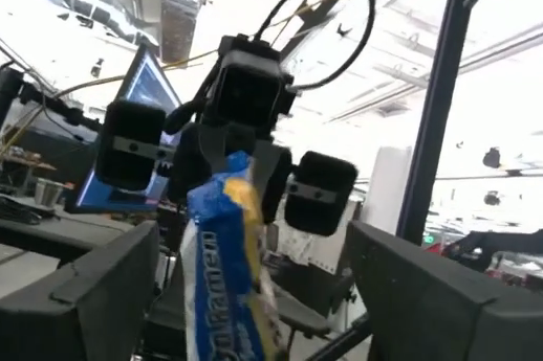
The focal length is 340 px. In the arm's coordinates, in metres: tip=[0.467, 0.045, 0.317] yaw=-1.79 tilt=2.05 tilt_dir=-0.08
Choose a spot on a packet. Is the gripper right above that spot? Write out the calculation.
Packet: at (233, 330)
Where the gripper would land: (243, 277)
Gap right in the picture ~ 0.001 m
Gap up in the picture ~ 0.005 m (measured parallel to the ground, though from here the point appears below the landing spot)
Picture right, in the arm's axes = (cos(yaw), sin(yaw)) = (cos(-1.79), sin(-1.79)) = (-0.217, -0.976)
Picture up, in the arm's axes = (-sin(yaw), cos(yaw)) = (0.976, -0.217)
Move = gap right * picture right + gap up * picture up = 0.001 * (-0.217, -0.976) + 0.005 * (0.976, -0.217) = (0.005, -0.002) m
New position = tip + move = (0.467, 0.045) + (0.005, -0.002) = (0.472, 0.043) m
Length of the move = sqrt(0.005**2 + (-0.002)**2) = 0.005 m
Lined up (within 0.02 m)? 0.005 < 0.02, so yes
